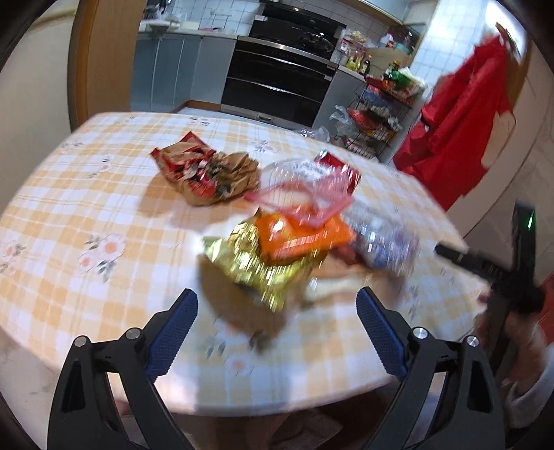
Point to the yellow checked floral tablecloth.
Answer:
(87, 222)

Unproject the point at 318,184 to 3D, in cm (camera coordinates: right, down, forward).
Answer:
(5.9, -6.3, 28.8)

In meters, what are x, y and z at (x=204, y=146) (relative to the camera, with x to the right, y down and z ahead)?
(-0.111, -0.130, 0.300)

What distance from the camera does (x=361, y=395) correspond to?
0.190 m

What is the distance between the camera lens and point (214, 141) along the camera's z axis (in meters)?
0.414

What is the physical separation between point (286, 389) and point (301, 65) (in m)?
2.046

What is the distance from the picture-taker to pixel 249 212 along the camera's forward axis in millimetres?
304

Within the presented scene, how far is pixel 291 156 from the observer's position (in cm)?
46.1

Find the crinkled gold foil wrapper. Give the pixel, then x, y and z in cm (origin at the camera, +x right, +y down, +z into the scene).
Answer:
[258,267], at (-1.7, 3.8, 21.4)

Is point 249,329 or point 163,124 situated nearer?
point 249,329

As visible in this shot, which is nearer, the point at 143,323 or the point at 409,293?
the point at 143,323

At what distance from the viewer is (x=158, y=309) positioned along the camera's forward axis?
0.584ft

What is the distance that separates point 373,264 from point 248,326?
18.5 centimetres

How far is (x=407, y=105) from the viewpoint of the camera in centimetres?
108.0

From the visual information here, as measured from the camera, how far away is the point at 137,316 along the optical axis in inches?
6.47

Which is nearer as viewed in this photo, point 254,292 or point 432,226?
point 254,292

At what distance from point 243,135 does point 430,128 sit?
773mm

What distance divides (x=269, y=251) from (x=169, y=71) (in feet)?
5.166

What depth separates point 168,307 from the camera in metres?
0.183
